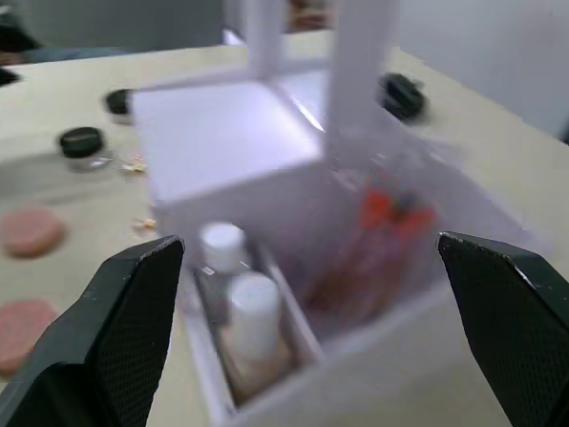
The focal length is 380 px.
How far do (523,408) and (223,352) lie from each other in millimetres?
175

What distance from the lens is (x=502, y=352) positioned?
0.075 metres

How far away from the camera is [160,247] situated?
0.272ft

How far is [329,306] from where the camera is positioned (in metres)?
0.293

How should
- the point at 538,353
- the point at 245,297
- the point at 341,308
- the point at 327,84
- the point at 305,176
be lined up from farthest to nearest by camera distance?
1. the point at 341,308
2. the point at 305,176
3. the point at 327,84
4. the point at 245,297
5. the point at 538,353

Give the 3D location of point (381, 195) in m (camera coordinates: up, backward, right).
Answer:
(0.013, -0.263, 0.068)

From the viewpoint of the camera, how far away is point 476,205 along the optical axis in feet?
0.730

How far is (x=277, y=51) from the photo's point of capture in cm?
34.8

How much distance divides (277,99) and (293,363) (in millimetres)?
212

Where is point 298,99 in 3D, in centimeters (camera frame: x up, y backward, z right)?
(9.4, -30.9, 1.1)

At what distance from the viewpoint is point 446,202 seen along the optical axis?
24.2 centimetres

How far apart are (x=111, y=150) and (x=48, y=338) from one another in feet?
1.477

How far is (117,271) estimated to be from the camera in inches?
2.73

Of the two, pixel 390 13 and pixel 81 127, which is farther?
pixel 81 127

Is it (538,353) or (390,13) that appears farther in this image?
(390,13)

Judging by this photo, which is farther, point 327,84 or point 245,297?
point 327,84

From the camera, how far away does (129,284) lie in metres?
0.067

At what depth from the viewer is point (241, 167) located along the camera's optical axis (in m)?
0.249

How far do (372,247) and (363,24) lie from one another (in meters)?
0.144

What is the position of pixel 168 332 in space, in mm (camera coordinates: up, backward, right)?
(-27, -86, -27)

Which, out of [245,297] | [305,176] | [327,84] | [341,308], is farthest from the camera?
[341,308]

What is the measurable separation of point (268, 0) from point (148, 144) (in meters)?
0.162

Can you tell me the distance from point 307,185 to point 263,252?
5.5 cm
